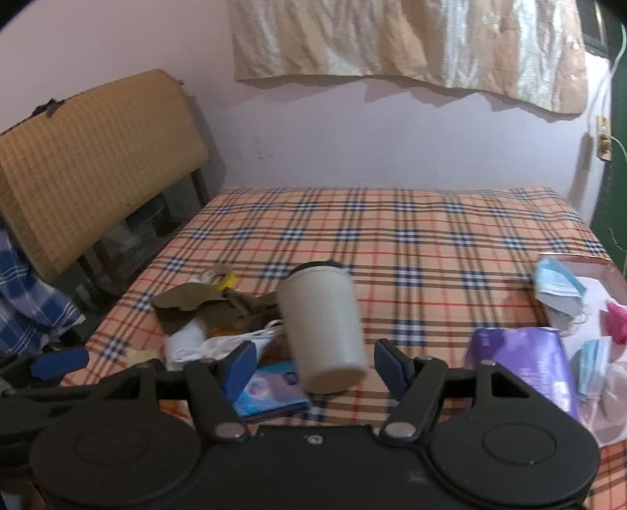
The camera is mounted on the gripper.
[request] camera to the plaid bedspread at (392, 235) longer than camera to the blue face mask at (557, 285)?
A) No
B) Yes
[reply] B) Yes
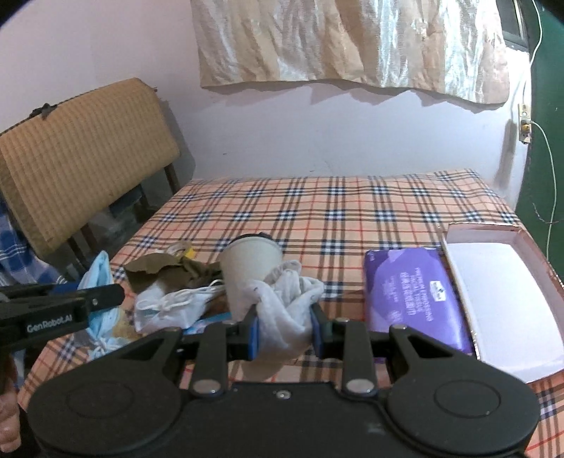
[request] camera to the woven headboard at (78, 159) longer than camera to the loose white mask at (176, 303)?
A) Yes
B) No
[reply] A) Yes
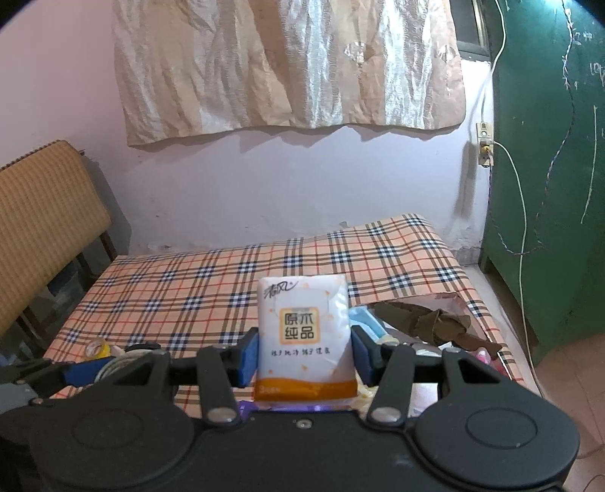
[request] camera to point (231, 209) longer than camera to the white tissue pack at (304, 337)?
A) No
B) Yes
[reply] B) Yes
